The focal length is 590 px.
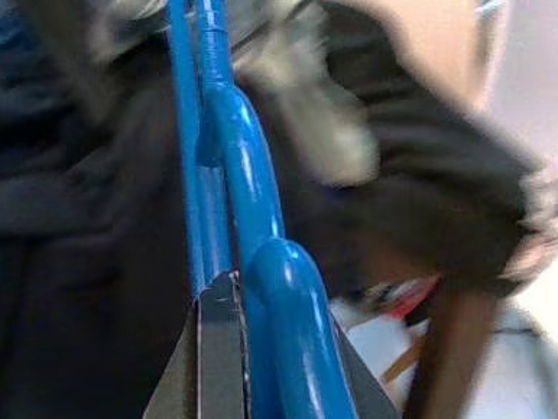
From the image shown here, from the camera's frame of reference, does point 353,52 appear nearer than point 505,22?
Yes

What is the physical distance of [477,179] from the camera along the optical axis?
33.6 cm

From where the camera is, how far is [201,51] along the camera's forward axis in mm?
121

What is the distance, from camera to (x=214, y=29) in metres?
0.127

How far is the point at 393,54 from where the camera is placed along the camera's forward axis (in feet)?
1.413

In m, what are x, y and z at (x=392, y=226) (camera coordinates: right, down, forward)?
(0.064, 0.009, 0.338)

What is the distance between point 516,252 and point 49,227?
0.248 meters

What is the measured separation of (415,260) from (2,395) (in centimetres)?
24.2

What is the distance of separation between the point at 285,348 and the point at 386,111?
341 mm

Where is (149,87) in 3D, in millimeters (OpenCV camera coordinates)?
(-74, -71, 324)

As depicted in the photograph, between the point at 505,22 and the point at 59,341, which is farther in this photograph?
the point at 505,22

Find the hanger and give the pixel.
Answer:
(243,217)

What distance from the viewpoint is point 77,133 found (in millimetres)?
314

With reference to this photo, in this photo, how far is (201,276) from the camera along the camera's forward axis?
12.9 cm

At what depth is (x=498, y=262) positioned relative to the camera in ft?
1.099

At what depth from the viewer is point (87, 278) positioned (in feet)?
0.923

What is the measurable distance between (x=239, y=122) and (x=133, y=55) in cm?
27.0

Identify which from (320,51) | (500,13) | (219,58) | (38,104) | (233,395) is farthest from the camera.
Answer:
(500,13)
